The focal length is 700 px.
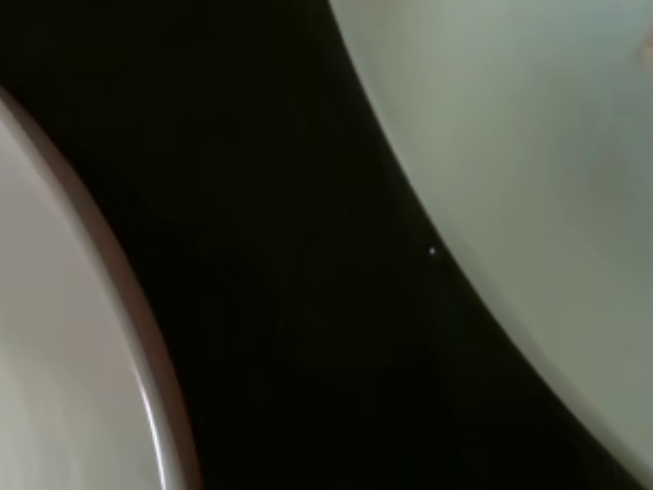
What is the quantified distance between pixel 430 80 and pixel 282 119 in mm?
19

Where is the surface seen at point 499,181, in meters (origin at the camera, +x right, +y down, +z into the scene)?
(0.018, -0.007, 0.081)

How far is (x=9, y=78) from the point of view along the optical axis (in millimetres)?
109

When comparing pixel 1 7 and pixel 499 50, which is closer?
pixel 499 50

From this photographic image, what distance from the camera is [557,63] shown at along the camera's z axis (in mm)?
81

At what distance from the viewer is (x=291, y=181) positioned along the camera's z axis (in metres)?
0.092

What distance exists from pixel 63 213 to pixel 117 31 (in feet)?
0.095

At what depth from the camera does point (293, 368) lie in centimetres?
9.4

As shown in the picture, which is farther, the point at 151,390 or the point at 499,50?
the point at 151,390

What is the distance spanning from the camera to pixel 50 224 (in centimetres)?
10.7

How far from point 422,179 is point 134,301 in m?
0.047

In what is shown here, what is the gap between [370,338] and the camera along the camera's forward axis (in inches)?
3.53

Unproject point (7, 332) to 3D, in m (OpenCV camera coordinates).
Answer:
(-0.055, 0.015, 0.112)

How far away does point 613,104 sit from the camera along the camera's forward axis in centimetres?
7.9

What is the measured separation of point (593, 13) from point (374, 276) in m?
0.036

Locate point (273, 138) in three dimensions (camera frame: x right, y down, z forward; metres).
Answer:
(-0.007, -0.014, 0.093)

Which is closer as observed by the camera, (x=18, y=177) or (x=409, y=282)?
(x=409, y=282)

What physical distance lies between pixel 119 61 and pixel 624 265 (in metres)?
0.070

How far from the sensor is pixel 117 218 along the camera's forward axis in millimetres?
105

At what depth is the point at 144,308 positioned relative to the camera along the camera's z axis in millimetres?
105

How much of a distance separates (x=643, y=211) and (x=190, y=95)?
0.056m
